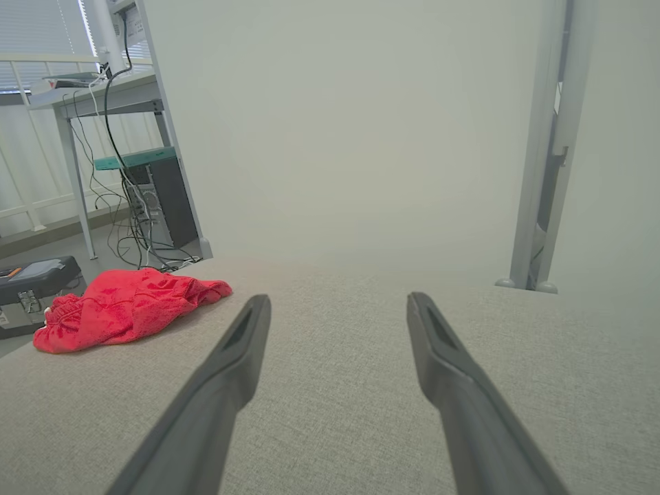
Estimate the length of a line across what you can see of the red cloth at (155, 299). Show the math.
Real span ≈ 21.9 cm
Edge pixels: (46, 318), (229, 287)
Span in the image = √((229 - 46)² + (318 - 287)²) = 186 px
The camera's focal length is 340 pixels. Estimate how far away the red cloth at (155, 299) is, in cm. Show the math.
Distance = focal length × real span / span in the image = 340 × 21.9 / 186 = 40.0 cm
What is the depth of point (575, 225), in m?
0.600
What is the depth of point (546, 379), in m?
0.259
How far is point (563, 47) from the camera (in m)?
0.515
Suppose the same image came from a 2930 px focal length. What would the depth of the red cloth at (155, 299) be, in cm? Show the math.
Distance = focal length × real span / span in the image = 2930 × 21.9 / 186 = 345.0 cm
